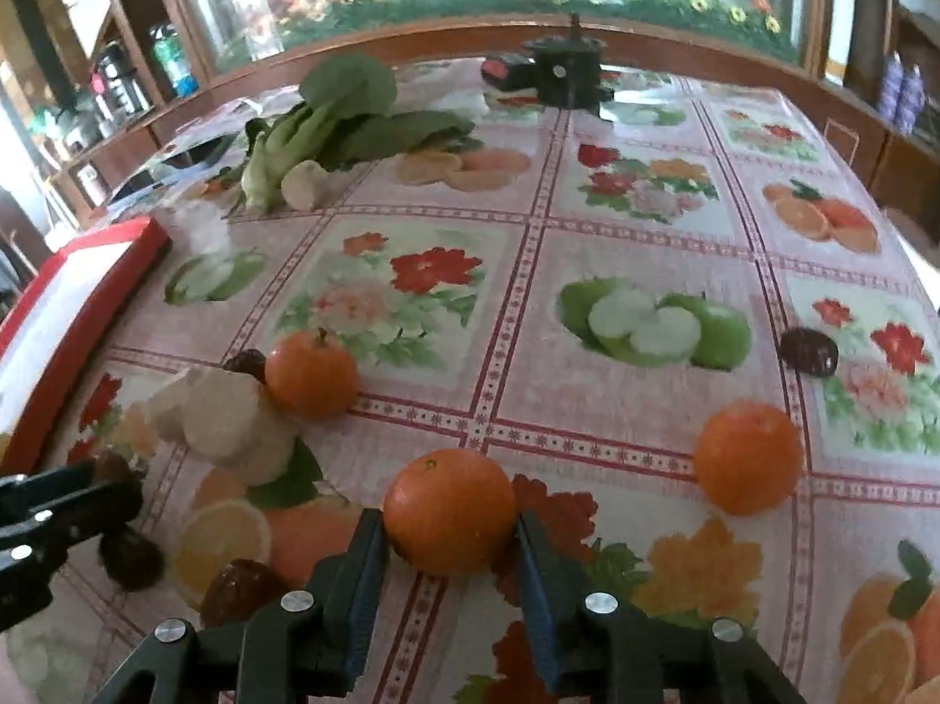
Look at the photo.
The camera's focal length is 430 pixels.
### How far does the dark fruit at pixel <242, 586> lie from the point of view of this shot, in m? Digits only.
0.113

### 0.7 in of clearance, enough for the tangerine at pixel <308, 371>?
No

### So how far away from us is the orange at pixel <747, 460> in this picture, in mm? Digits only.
99

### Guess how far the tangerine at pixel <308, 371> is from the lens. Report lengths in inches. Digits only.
5.4

